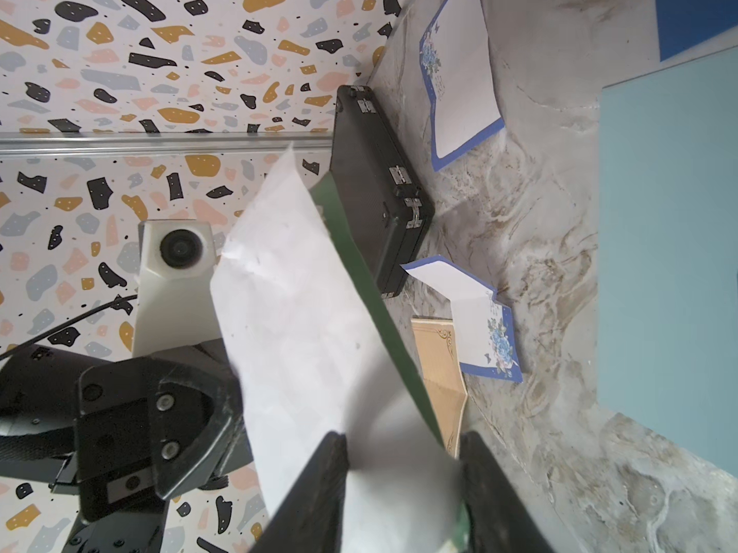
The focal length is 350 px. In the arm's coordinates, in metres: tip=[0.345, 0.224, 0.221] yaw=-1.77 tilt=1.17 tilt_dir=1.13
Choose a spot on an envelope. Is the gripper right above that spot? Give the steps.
Envelope: pixel (732, 301)
Going straight down, the gripper lands at: (405, 449)
Error right in the picture ≈ -0.020 m, ignoring height (the point only appears right of the landing spot because of the viewpoint)
Error up in the picture ≈ 0.002 m
Picture right, in the arm's axes = (cos(yaw), sin(yaw)) = (cos(-1.77), sin(-1.77)) = (-0.198, -0.980)
Picture up, in the arm's axes = (-sin(yaw), cos(yaw)) = (0.980, -0.198)
Move = error right × picture right + error up × picture up = -0.020 × (-0.198, -0.980) + 0.002 × (0.980, -0.198) = (0.006, 0.019) m
Target = tip + move = (0.345, 0.224) + (0.006, 0.019) = (0.351, 0.243) m
Distance to move = √(0.006² + 0.019²) = 0.01992 m
Lined up (within 0.02 m)? 0.01992 < 0.02, so yes
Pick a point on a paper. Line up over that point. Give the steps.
Paper: pixel (467, 119)
Going straight down, the gripper lands at: (405, 449)
Error right in the picture ≈ -0.263 m, ignoring height (the point only appears right of the landing spot because of the viewpoint)
Error up in the picture ≈ 0.112 m
Picture right, in the arm's axes = (cos(yaw), sin(yaw)) = (cos(-1.77), sin(-1.77)) = (-0.198, -0.980)
Picture up, in the arm's axes = (-sin(yaw), cos(yaw)) = (0.980, -0.198)
Move = error right × picture right + error up × picture up = -0.263 × (-0.198, -0.980) + 0.112 × (0.980, -0.198) = (0.162, 0.236) m
Target = tip + move = (0.345, 0.224) + (0.162, 0.236) = (0.507, 0.460) m
Distance to move = √(0.162² + 0.236²) = 0.286 m
Lined up to begin with (within 0.02 m)? 0.286 ≥ 0.02, so no
